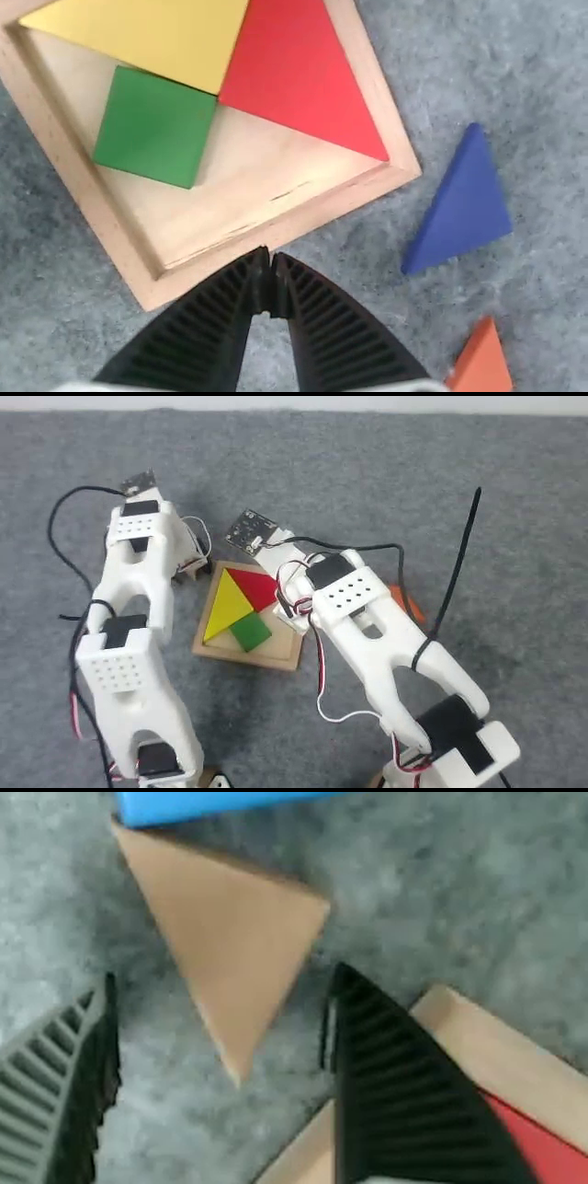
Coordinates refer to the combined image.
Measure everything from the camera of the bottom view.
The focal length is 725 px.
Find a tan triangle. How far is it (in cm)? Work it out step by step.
Position in the image: (234, 933)
Opposite edges: (170, 953), (309, 887)
Apparent size = √((309 − 170)² + (953 − 887)²) = 154 px
Physical size ≈ 2.2 cm
Depth = focal length × physical size ÷ apparent size = 725 × 2.2 ÷ 154 = 10.4 cm
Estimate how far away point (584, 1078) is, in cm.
11.9
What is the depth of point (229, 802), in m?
0.099
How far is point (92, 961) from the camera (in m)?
0.115
